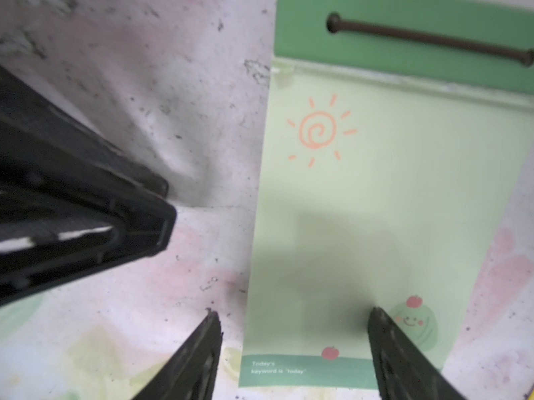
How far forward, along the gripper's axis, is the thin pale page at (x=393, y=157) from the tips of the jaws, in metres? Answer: 0.011 m more.
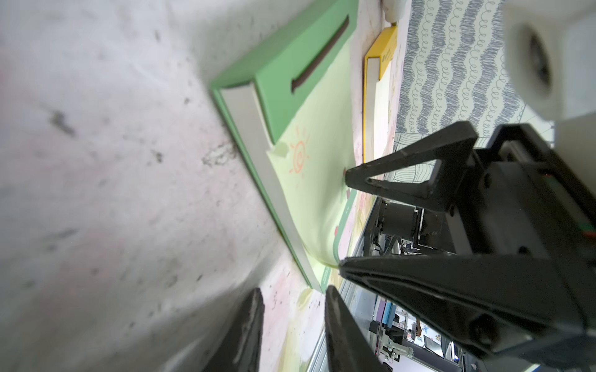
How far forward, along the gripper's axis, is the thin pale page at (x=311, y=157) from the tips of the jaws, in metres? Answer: 0.027 m more.
